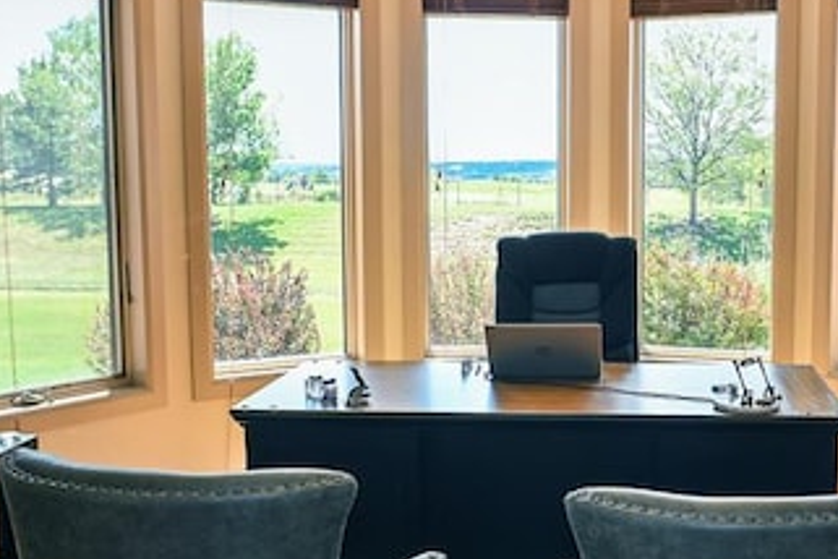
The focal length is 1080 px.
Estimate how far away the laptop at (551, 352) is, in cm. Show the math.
Opposite edges: (486, 352), (603, 352)
Physical size ≈ 37.3 cm
Size in the image = 603 − 486 = 117 px
Distance = focal length × physical size ÷ size in the image = 1080 × 37.3 ÷ 117 = 344.3 cm
